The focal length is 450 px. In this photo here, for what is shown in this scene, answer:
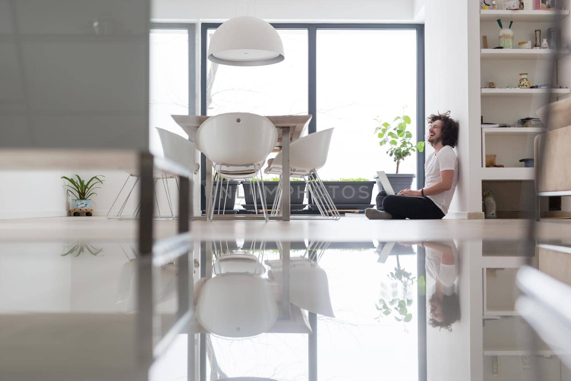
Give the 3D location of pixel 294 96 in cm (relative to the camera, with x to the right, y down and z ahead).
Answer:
(11, -119, 570)

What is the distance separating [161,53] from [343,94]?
381cm

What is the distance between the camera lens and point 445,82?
14.8 feet

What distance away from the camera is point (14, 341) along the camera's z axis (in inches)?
10.4

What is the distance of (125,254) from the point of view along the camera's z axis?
0.93m

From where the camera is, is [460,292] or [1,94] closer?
[460,292]

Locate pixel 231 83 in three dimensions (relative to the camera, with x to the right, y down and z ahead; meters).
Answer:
(-0.69, -1.36, 5.73)

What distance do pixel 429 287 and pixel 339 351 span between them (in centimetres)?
24

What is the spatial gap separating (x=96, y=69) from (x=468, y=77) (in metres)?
3.40

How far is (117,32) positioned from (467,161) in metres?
3.21

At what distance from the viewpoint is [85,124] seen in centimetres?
119

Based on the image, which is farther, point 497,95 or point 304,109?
point 304,109

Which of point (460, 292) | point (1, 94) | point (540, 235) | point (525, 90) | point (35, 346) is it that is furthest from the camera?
point (525, 90)

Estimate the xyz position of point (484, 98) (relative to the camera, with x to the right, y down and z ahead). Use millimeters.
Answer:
(1866, -858, 4223)

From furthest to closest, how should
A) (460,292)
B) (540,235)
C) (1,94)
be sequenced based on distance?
(540,235), (1,94), (460,292)

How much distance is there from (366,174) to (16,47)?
4728 mm

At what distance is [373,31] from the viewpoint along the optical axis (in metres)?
5.74

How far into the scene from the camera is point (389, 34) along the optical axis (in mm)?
5766

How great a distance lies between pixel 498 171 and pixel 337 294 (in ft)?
12.6

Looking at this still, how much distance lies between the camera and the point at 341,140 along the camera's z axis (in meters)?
5.68

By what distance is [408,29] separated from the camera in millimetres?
5652

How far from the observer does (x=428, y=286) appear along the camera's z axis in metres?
0.46

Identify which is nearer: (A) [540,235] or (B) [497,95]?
(A) [540,235]
